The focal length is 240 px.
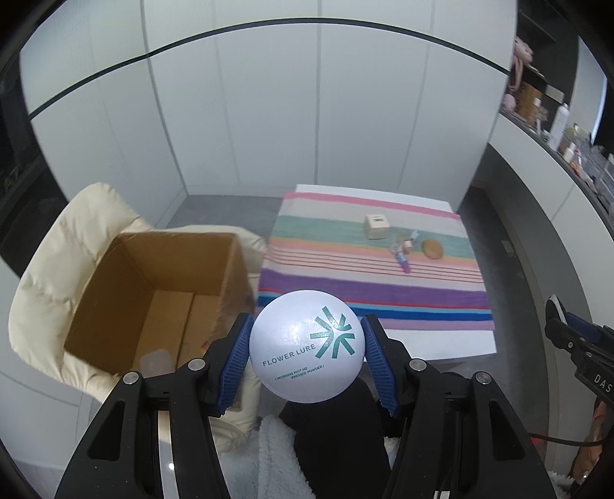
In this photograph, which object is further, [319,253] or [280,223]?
[280,223]

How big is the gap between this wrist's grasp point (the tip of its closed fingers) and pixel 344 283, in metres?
0.408

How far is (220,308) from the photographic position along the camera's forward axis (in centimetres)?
30.2

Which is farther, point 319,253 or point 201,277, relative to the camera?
point 319,253

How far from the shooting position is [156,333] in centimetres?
47.1

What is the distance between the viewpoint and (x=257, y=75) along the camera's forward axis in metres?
0.819

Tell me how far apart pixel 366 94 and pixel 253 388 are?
1154 mm

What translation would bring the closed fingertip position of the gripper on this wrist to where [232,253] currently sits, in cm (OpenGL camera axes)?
(-11.4, 4.6, -22.7)

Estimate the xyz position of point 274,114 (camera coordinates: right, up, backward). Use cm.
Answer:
(-14.8, 70.9, -98.2)

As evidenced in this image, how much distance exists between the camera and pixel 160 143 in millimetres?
1059

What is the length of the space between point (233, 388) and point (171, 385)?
25mm

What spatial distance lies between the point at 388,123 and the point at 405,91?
0.618ft

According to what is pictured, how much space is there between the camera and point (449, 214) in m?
0.682

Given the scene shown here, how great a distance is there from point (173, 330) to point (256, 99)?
3.406ft

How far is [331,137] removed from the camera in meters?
1.055

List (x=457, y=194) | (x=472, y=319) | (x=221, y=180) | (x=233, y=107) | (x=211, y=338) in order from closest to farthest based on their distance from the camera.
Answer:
1. (x=211, y=338)
2. (x=472, y=319)
3. (x=233, y=107)
4. (x=457, y=194)
5. (x=221, y=180)

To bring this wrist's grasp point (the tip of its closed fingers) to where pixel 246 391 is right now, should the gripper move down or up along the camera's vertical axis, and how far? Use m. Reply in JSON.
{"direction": "down", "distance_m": 0.238}

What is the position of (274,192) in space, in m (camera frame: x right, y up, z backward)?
(-0.187, 0.414, -1.384)

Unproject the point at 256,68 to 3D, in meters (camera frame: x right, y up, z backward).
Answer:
(-0.222, 0.866, -0.789)

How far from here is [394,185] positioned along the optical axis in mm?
1214

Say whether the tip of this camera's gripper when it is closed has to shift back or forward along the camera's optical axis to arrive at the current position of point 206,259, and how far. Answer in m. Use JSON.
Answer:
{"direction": "forward", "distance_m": 0.304}

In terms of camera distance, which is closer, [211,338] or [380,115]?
[211,338]

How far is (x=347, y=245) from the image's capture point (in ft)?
1.946

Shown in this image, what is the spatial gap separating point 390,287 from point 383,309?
0.060 m

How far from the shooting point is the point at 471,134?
33.35 inches

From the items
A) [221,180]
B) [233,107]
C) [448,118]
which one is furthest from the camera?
[221,180]

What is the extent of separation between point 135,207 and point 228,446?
119.3cm
